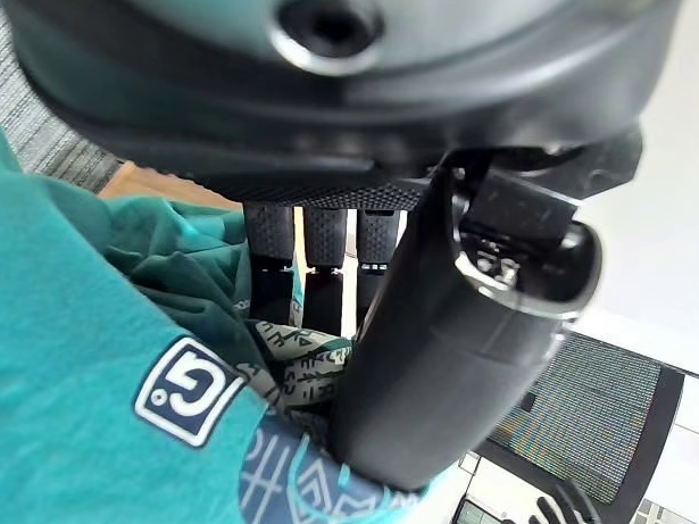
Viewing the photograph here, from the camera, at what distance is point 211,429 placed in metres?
0.082

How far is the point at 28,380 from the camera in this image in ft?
0.275

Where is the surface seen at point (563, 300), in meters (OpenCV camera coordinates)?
(0.044, 0.008, 0.069)

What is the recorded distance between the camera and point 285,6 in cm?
4.9

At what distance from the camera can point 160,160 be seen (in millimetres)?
66

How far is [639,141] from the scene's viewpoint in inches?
2.82

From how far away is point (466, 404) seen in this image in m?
0.080

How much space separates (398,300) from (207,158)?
0.049 m

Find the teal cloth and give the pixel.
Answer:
(88, 364)

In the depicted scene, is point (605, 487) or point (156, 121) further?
point (605, 487)

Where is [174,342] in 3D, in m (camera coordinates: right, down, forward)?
(-0.044, 0.020, 0.087)

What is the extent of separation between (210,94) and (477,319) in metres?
0.062

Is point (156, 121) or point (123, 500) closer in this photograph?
point (156, 121)

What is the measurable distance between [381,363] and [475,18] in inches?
2.75

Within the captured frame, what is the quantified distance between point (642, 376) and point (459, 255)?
34.00 inches

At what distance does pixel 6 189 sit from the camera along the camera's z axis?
0.344 feet

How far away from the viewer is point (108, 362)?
0.289 ft

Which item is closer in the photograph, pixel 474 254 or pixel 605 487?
pixel 474 254
